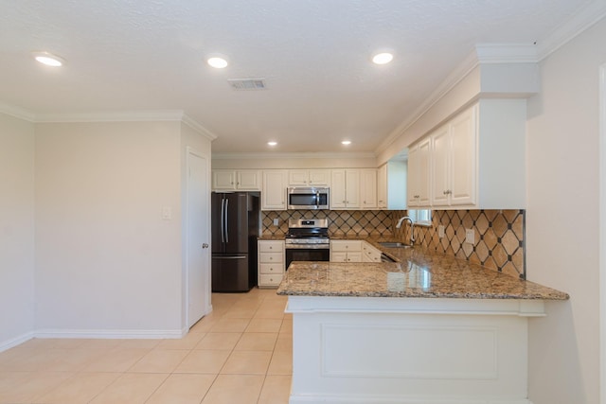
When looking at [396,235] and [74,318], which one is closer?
[74,318]

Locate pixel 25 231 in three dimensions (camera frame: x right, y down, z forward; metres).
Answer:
(-2.76, 0.29, 2.85)

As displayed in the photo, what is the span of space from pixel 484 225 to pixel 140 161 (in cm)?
321

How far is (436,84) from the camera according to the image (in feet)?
7.09

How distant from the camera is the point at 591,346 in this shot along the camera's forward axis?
1.40 m

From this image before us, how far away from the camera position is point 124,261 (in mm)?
2908

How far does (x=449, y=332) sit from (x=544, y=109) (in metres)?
1.46

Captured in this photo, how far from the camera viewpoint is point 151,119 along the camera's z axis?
113 inches

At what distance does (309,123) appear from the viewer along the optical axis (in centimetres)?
318

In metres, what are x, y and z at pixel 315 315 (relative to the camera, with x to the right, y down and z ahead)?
(0.08, 0.73, 1.85)

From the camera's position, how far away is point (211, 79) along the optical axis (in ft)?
6.86

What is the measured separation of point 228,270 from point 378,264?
276cm

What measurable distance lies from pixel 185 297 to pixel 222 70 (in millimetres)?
2266

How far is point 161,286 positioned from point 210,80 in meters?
2.05

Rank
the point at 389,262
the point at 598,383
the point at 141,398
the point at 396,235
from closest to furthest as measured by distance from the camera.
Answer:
1. the point at 598,383
2. the point at 141,398
3. the point at 389,262
4. the point at 396,235

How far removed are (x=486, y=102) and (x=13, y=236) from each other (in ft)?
13.6

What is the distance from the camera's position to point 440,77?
2.04 metres

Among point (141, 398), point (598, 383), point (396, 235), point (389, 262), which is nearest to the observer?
point (598, 383)

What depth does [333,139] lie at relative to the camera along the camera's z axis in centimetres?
393

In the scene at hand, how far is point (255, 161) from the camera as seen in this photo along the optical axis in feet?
16.1

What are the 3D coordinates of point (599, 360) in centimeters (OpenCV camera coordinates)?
(140, 75, 135)

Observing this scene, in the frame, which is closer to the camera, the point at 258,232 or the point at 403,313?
the point at 403,313

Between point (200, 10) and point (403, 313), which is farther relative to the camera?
point (403, 313)
